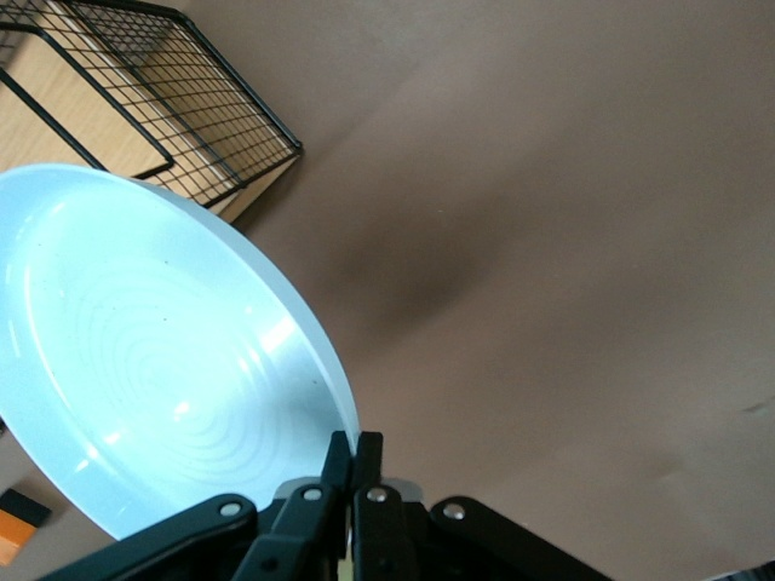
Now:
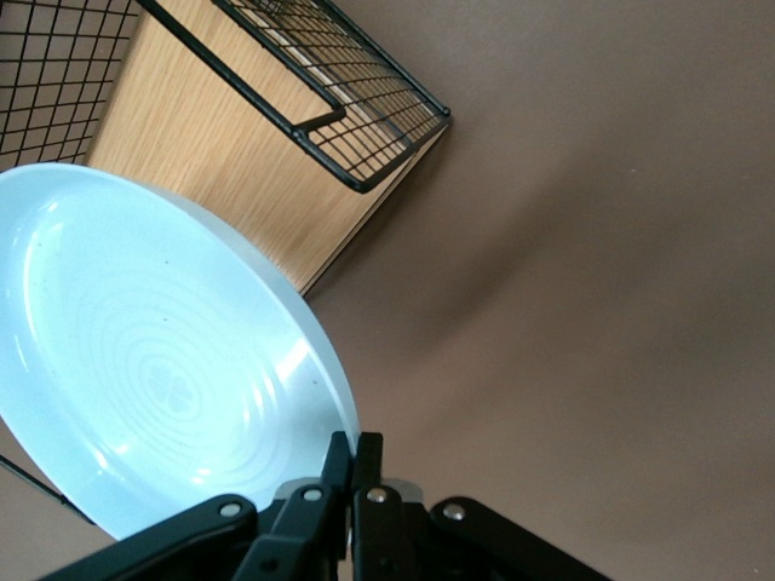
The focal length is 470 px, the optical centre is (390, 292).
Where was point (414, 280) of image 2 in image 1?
hidden
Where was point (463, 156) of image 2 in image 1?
[311, 182]
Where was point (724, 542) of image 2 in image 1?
[505, 501]
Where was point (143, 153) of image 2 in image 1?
[14, 157]
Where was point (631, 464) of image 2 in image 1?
[439, 439]
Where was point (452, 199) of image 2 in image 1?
[302, 215]
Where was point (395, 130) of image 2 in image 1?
[228, 170]
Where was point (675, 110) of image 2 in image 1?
[468, 170]
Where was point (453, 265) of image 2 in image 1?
[302, 269]
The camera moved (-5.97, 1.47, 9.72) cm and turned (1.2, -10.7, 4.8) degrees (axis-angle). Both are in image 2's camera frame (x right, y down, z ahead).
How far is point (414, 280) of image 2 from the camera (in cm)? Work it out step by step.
In image 1: hidden, so can't triangulate
Depth: about 45.3 cm
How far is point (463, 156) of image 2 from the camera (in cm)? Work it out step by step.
In image 1: (311, 182)
Lens distortion: small
Without the rotation = (311, 182) rotated by (-1.2, 10.7, -4.8) degrees = (391, 197)
Disparity in x = 391 - 463 = -72 px
Pixels from centre = 391 - 390 = 1 px
Depth = (focal length * move right - pixels from centre * move ahead) / disparity = (470 * (-5.97) - 1 * 9.72) / (-72) = (-2805.9 - 9.72) / (-72) = -2815.62 / (-72) = 39.1 cm
